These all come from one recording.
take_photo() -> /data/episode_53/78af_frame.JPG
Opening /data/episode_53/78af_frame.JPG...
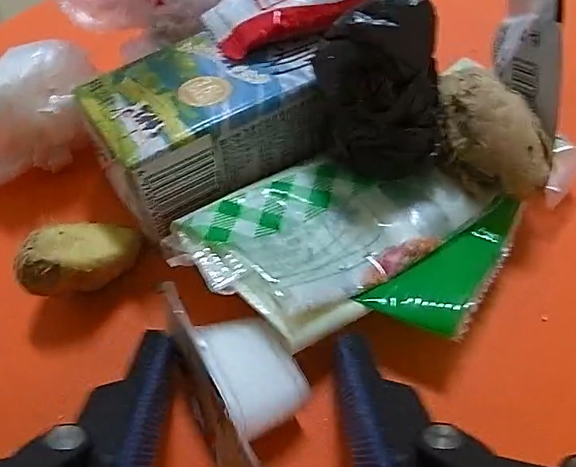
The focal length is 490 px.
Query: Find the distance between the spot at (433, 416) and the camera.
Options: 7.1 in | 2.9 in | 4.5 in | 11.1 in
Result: 4.5 in
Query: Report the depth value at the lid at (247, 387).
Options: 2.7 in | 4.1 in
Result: 4.1 in
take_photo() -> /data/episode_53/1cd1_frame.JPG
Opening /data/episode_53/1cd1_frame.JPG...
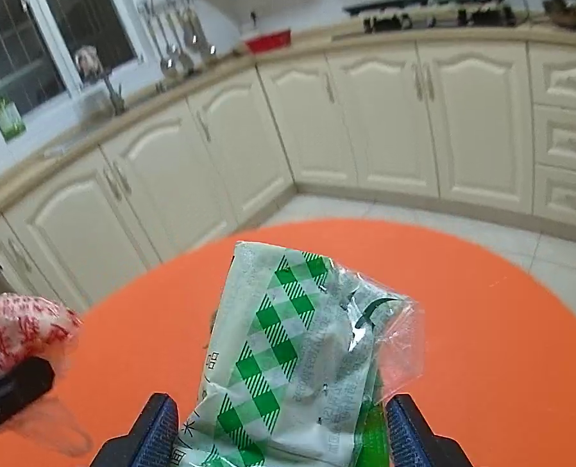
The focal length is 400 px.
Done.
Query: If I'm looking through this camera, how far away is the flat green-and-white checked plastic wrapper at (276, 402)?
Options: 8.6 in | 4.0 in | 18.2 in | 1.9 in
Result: 4.0 in
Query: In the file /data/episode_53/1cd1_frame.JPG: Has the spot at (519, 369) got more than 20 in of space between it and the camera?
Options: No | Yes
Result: No
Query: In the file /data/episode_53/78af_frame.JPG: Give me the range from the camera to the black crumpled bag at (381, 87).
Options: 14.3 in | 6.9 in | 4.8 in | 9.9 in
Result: 4.8 in
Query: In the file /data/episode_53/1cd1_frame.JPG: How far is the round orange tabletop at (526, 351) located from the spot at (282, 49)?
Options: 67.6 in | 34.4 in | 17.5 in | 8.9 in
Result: 67.6 in
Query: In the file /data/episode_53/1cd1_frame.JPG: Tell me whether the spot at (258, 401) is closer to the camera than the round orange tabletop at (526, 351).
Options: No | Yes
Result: Yes
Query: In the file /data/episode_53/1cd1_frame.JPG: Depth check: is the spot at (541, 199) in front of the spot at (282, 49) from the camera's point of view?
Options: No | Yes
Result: Yes
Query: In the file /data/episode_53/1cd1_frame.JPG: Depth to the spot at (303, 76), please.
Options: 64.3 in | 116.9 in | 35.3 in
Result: 64.3 in
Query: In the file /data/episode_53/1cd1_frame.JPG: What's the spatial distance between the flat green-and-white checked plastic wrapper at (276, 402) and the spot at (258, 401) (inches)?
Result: 0.2 in
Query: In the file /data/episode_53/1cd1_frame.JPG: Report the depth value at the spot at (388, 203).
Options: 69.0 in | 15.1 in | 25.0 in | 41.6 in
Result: 69.0 in
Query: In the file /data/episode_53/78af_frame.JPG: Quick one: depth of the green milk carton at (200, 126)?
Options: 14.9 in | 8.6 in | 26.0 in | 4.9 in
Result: 4.9 in
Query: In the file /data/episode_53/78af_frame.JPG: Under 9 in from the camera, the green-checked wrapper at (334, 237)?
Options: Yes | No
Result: Yes
